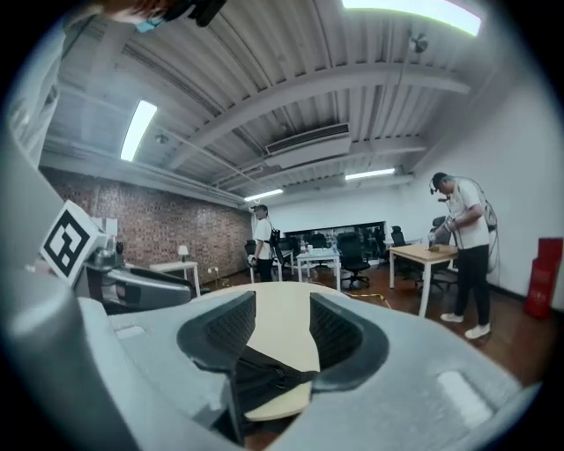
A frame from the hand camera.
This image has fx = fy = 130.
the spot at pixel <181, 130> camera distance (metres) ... 1.6
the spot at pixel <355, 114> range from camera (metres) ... 1.7
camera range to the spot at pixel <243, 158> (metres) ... 2.7
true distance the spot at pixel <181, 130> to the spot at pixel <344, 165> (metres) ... 3.8
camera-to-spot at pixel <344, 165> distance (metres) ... 3.4
